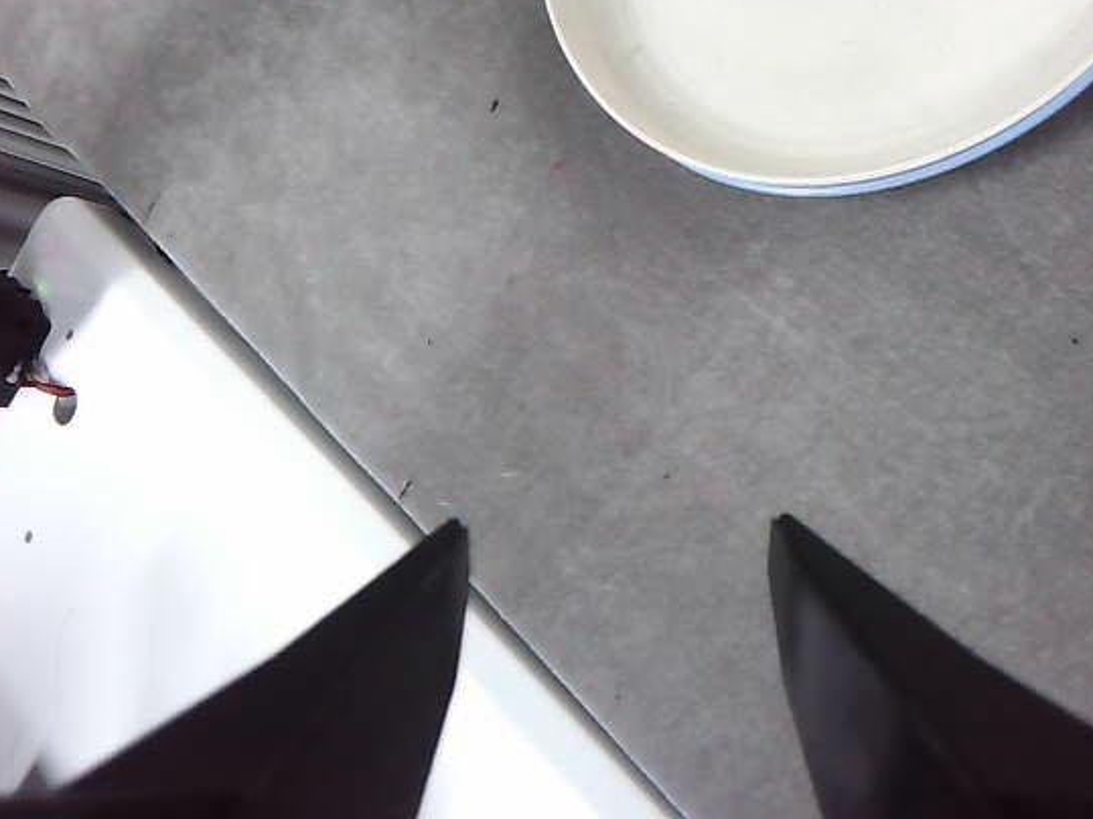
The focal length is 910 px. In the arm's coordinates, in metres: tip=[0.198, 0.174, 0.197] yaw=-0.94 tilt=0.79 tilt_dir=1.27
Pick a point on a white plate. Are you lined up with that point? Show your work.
White plate: at (808, 19)
Spot straight below the gripper: (916, 554)
Offset right in the image ~ -0.019 m
Offset up in the image ~ 0.170 m
Image right, in the arm's axes = (cos(yaw), sin(yaw)) = (cos(-0.94), sin(-0.94)) = (0.590, -0.808)
Image up, in the arm's axes = (-sin(yaw), cos(yaw)) = (0.808, 0.590)
Move = offset right * image right + offset up * image up = -0.019 * (0.590, -0.808) + 0.170 * (0.808, 0.590) = (0.126, 0.116) m
Goal = tip + move = (0.198, 0.174) + (0.126, 0.116) = (0.324, 0.290) m
Distance to move = sqrt(0.126**2 + 0.116**2) = 0.171 m
Lined up (within 0.02 m)? 0.171 >= 0.02, so no
